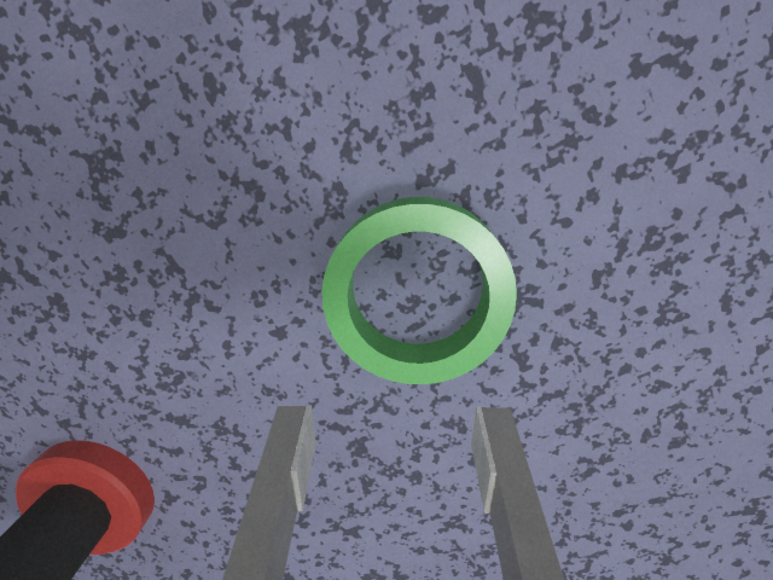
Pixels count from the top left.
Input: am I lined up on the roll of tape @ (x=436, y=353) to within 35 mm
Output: nope
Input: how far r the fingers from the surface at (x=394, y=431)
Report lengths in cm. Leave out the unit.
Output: 14.7
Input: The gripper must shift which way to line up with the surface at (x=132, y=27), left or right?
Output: left
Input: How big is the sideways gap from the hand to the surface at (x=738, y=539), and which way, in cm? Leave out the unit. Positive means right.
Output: 24.7
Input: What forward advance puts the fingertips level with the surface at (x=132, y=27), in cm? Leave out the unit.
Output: 14.0
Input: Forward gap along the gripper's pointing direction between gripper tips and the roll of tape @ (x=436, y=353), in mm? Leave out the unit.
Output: 92
